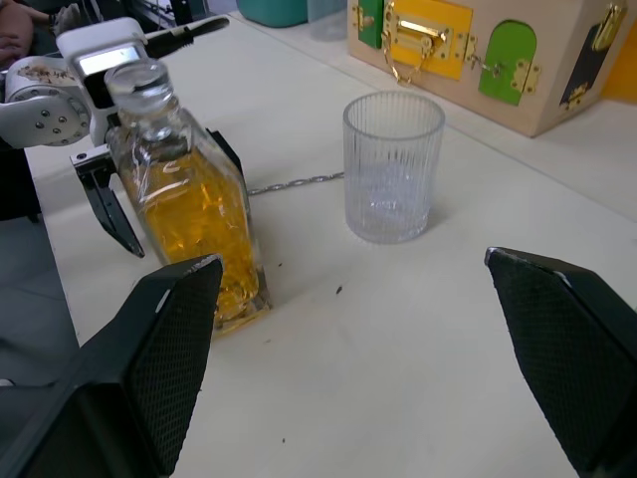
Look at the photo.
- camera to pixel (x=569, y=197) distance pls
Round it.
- 0.33 m
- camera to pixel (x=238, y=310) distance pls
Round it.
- 0.26 m
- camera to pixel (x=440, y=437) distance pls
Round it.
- 0.20 m
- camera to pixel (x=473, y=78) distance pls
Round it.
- 0.41 m
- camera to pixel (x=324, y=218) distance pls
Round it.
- 0.34 m
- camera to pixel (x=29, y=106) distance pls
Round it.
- 0.28 m
